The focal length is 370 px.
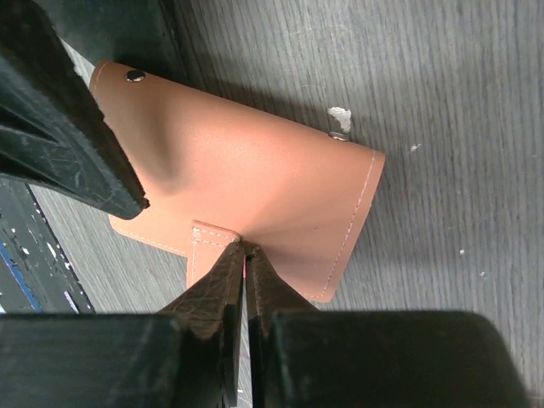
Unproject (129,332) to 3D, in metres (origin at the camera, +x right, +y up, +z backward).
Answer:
(-0.013, -0.012, -0.033)

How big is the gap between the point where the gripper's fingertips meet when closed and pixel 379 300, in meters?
0.065

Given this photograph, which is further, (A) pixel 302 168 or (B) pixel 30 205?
(B) pixel 30 205

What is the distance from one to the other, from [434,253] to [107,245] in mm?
174

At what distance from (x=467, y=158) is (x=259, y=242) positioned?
0.077 m

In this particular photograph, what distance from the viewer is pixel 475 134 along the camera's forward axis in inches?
4.82

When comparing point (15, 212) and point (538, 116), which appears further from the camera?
point (15, 212)

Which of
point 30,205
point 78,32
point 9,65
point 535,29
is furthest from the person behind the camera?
point 30,205

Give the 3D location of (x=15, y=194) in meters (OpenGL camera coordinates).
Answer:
(-0.161, 0.006, -0.221)

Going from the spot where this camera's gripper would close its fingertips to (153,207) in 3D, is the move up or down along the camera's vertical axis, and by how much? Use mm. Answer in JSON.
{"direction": "up", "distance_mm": 18}

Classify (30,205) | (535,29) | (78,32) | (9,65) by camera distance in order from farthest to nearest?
(30,205), (78,32), (535,29), (9,65)

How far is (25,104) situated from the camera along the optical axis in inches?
3.27

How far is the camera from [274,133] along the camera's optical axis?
0.120 metres

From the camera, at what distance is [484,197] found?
0.130m

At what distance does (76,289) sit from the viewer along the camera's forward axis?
0.244 metres

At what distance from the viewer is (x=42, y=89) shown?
7.6cm

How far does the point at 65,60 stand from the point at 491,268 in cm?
15.2

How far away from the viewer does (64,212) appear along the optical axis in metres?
0.213

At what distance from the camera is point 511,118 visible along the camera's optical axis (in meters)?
0.117

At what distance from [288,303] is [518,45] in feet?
0.321

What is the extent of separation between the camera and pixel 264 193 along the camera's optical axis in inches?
4.98

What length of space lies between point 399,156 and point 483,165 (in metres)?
0.026

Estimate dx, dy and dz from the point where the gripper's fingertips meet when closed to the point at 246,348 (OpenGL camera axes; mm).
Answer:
(-3, -63, -60)

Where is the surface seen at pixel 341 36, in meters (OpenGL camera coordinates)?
(0.023, 0.055, -0.122)

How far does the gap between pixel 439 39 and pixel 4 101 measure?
122mm

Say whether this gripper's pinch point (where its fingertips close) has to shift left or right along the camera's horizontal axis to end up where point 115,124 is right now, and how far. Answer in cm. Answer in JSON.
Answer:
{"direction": "left", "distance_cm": 4.4}
